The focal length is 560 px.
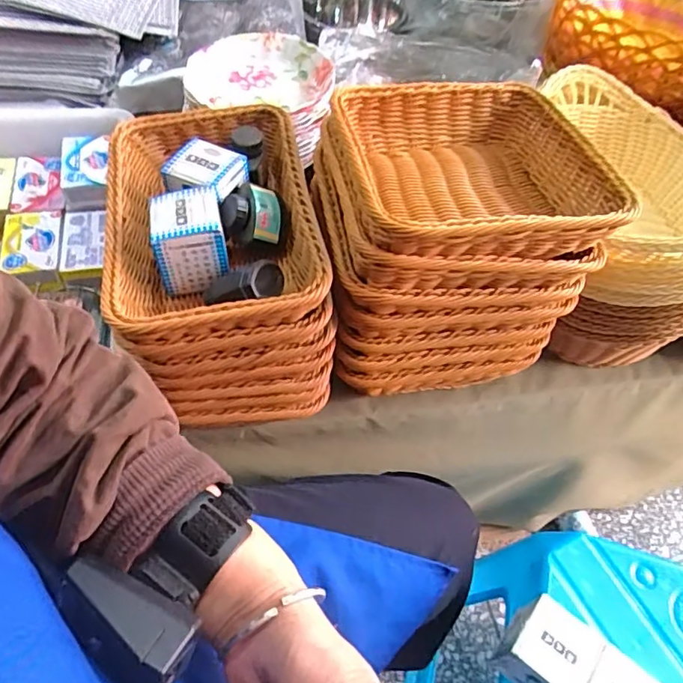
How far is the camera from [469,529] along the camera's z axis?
533 millimetres

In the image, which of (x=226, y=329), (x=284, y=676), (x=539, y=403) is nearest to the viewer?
(x=284, y=676)

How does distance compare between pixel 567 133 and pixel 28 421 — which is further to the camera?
pixel 567 133

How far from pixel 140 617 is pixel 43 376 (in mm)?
120

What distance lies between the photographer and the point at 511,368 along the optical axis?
2.036 ft

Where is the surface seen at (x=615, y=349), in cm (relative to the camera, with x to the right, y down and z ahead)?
(32.1, 0.9, 65.6)

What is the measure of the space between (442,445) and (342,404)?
0.469 feet

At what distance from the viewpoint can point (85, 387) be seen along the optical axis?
29.3 cm

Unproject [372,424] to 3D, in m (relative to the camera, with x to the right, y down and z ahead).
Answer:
(0.036, 0.096, 0.653)

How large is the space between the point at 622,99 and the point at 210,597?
0.747 m

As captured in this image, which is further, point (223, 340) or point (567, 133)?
point (567, 133)

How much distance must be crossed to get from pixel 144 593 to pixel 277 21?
84.3 cm

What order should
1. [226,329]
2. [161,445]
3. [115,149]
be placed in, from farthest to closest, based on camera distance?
[115,149]
[226,329]
[161,445]

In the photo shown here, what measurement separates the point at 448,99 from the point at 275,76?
0.812 ft

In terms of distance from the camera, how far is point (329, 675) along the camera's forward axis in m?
0.251

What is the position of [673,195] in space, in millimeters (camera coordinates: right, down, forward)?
(415, -182, 701)

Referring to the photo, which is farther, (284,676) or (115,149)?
(115,149)

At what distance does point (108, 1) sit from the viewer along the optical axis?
0.790 metres

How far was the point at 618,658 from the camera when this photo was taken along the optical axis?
1.412 feet

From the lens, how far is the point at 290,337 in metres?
0.472

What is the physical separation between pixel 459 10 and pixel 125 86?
0.530m

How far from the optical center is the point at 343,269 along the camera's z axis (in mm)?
492

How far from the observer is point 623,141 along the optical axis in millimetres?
737
